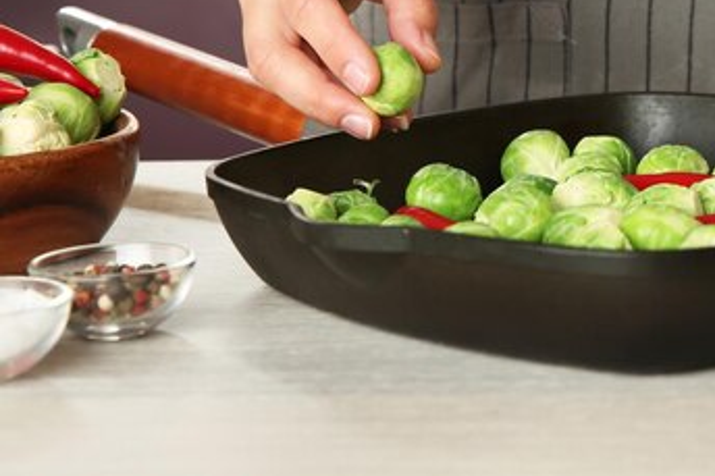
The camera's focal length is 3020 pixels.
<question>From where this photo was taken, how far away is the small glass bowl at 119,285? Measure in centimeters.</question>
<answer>Around 111.6 cm.</answer>
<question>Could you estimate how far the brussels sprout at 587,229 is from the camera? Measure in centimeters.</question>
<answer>Around 109.4 cm.</answer>
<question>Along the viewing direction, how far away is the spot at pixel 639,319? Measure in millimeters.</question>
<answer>Around 1047 mm.</answer>
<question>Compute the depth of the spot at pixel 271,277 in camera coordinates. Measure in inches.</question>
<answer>Around 45.8 in.</answer>
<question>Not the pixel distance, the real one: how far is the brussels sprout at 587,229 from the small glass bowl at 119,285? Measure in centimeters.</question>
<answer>Around 17.6 cm.</answer>
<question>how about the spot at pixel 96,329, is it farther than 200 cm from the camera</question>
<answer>No.</answer>
